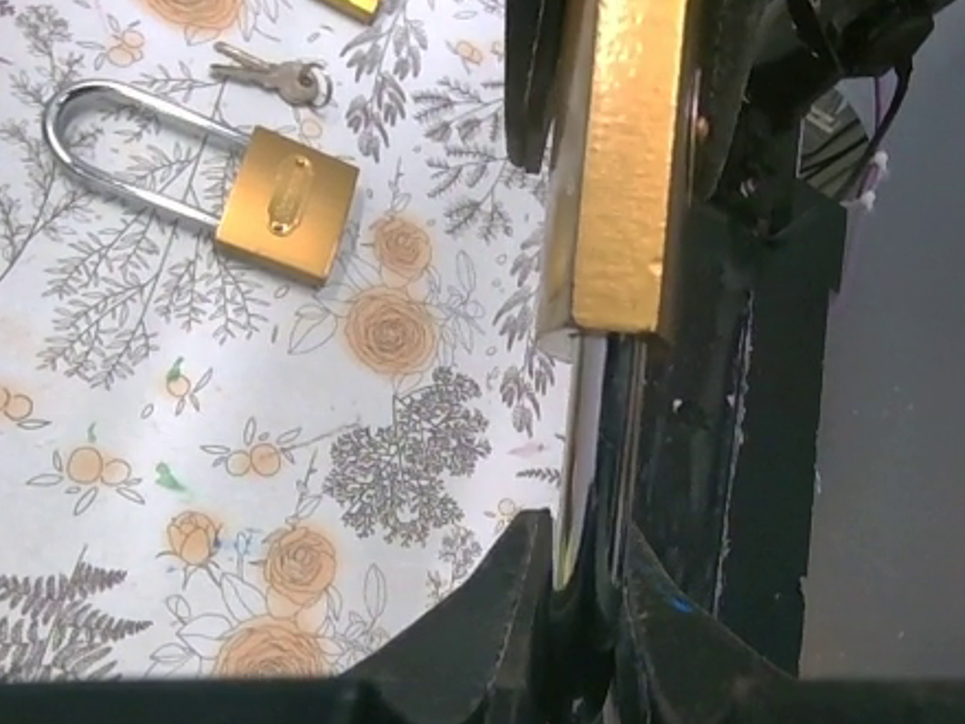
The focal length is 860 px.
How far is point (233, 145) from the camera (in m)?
0.354
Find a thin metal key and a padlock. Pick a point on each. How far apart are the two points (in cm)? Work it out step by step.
Thin metal key: at (301, 80), depth ≈ 38.0 cm
Padlock: at (286, 211), depth ≈ 34.6 cm
Gap in the image plane ≈ 6.7 cm
Depth gap = 38.0 − 34.6 = 3.4 cm
Distance = √(gap in the image plane² + depth gap²) = √(6.7² + 3.4²) = 7.5 cm
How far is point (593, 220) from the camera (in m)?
0.088
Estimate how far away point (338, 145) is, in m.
0.381
